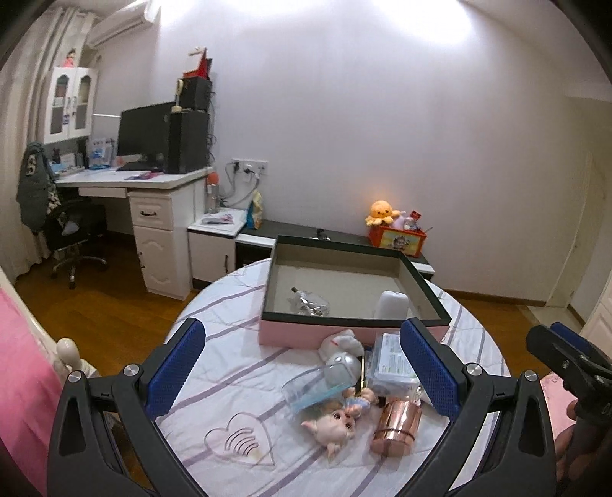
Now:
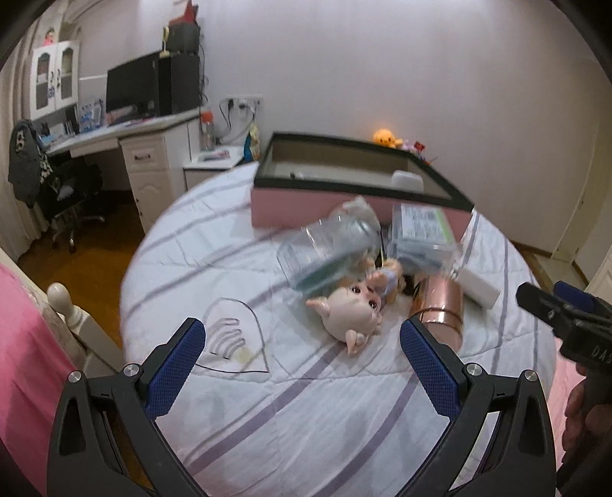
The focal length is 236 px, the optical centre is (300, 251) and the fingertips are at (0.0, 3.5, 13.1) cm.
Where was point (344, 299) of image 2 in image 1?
[328, 424]
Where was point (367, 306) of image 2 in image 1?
[344, 428]
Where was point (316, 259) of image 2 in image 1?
[310, 393]
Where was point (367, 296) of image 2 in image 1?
[344, 421]
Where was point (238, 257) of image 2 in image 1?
[249, 377]
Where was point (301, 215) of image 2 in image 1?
[299, 340]
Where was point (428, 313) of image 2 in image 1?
[389, 432]
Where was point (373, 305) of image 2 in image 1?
[348, 426]
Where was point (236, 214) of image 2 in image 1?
[244, 329]
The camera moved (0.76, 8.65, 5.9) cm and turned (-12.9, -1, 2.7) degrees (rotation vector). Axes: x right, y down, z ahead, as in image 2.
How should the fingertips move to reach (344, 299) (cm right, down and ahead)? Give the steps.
Match in image 1: (328, 424)
Lens distortion: too large to triangulate
Depth: about 14.9 cm
Right of the camera = (x - centre x) * depth / focal length = (344 - 300) * 14.9 / 236 = 2.8 cm
Down from the camera = (y - centre y) * depth / focal length = (299 - 251) * 14.9 / 236 = 3.0 cm
From the fingertips = (right, down, depth) - fingertips = (2.8, 3.0, 14.9) - (0.0, 3.5, 13.1) = (2.8, -0.5, 1.8) cm
Would closing now pinch that exact spot? no
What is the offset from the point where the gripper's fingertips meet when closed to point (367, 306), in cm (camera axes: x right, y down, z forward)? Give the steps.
Match in image 1: (344, 428)
Lens distortion: too large to triangulate
Depth: about 14.5 cm
Right of the camera: about 4.4 cm
Down from the camera: about 3.5 cm
From the fingertips = (right, down, depth) - fingertips = (4.4, 3.5, 14.5) - (0.0, 3.5, 13.1) = (4.4, 0.0, 1.4) cm
Would closing now pinch that exact spot? maybe
